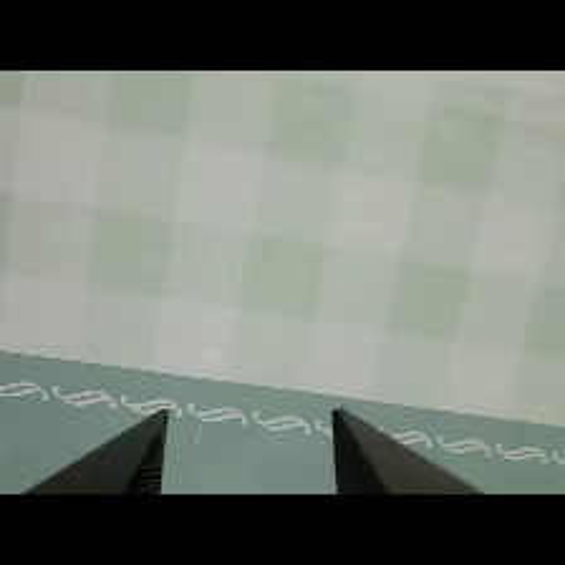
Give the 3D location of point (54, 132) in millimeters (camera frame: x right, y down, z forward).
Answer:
(-93, -89, 281)

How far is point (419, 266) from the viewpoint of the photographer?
0.307 meters

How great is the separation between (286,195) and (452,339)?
120 millimetres

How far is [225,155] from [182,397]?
0.416ft

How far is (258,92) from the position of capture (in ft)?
0.939

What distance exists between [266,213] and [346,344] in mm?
82

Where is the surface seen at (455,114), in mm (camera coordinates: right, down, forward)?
(107, -102, 296)

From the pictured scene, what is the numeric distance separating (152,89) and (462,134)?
0.521 feet

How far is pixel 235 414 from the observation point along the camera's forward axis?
310 millimetres

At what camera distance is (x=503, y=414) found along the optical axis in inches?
12.75

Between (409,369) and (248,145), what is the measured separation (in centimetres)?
14.7

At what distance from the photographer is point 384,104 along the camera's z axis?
0.960 feet

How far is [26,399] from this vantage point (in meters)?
0.299

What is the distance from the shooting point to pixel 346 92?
29.0 centimetres

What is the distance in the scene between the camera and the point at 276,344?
306mm

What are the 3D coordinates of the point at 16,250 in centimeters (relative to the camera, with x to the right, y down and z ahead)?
(-11.3, -3.2, 28.7)

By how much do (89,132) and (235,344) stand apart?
128 mm

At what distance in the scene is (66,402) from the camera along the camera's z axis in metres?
0.301
